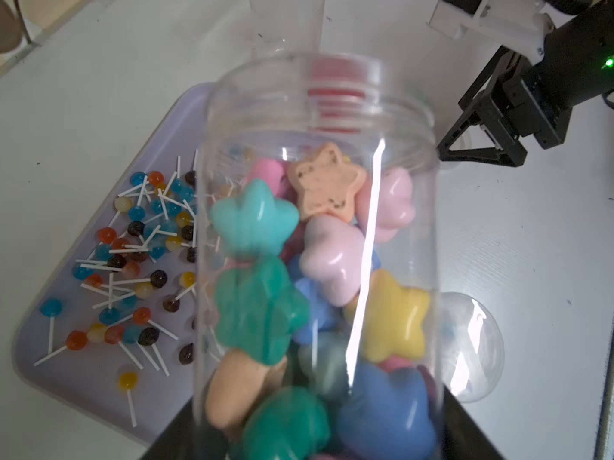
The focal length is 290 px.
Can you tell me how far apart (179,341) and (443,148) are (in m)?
0.316

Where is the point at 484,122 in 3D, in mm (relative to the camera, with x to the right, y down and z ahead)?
(160, -90, 246)

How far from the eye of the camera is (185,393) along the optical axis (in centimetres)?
25.4

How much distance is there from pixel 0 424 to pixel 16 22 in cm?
40.4

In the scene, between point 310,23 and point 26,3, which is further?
point 26,3

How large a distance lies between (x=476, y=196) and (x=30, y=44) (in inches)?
22.30

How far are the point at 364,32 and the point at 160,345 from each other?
41.9cm

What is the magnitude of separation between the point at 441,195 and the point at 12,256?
1.409 ft

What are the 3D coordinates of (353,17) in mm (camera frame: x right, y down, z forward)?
(65, -275, 387)

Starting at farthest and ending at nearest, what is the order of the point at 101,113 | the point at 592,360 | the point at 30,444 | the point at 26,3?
the point at 26,3 → the point at 101,113 → the point at 592,360 → the point at 30,444

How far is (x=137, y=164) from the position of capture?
306mm

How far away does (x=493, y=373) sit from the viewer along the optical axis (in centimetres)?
26.6

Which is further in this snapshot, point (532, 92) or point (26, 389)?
point (26, 389)

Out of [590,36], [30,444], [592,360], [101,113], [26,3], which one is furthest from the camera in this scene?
[26,3]

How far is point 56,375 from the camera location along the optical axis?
0.256 meters

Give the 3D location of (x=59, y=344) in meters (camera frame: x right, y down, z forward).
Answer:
(-0.210, 0.091, 0.262)

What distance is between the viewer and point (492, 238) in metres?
0.304

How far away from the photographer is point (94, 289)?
261 millimetres

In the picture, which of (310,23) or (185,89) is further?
(185,89)

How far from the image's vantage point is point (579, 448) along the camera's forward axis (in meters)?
0.251

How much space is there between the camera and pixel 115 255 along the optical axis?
0.276m

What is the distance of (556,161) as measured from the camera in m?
0.334

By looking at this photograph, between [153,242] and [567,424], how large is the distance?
0.417m
